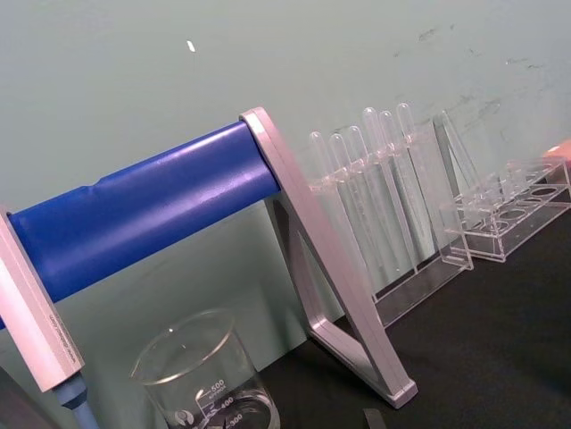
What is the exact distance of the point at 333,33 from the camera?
0.481 m

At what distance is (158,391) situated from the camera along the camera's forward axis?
24.5 cm

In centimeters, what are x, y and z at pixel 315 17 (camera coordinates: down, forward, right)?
(-25.7, 47.0, 3.8)

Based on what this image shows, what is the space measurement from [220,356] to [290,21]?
409 millimetres

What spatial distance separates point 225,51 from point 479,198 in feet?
1.360

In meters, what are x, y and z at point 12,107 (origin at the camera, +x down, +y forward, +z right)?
(-0.103, 0.354, -0.280)

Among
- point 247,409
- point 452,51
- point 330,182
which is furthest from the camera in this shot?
point 452,51

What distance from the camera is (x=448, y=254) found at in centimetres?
48.8

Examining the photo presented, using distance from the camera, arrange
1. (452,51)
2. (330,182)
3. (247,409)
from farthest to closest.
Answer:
(452,51) → (330,182) → (247,409)

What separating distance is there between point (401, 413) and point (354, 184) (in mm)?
254

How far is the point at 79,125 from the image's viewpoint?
377 millimetres

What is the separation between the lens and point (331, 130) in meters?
0.490

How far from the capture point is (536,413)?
27.0 centimetres

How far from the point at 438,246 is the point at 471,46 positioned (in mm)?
349

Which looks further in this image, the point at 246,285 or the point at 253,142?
the point at 246,285

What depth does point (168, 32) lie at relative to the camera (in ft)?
1.323

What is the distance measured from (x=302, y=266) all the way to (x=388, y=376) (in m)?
0.150

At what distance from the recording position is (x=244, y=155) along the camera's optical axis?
0.286 metres

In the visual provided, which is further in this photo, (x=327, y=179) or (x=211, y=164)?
(x=327, y=179)

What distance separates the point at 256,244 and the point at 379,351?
8.24 inches

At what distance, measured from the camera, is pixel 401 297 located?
1.468 feet

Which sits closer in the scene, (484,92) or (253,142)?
(253,142)

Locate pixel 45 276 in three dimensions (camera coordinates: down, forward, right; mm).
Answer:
(46, 235, -164)
